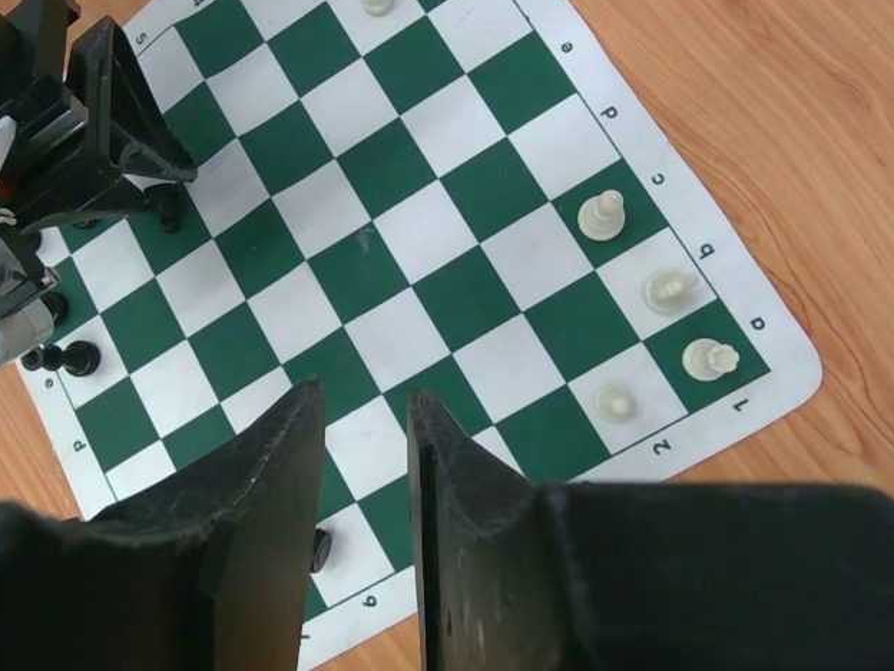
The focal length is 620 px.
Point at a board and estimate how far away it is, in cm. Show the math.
Pixel: (378, 263)
Edge pixels: (49, 431), (646, 113)
Size in the image = sqrt((646 - 49)^2 + (431 - 113)^2) = 676 px
Physical size ≈ 33.3 cm
Depth = focal length * physical size / size in the image = 620 * 33.3 / 676 = 30.5 cm
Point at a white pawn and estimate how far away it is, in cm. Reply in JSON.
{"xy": [602, 211], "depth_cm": 25.4}
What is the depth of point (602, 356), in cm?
27.0
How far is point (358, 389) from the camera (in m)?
0.290
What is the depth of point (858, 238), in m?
0.254
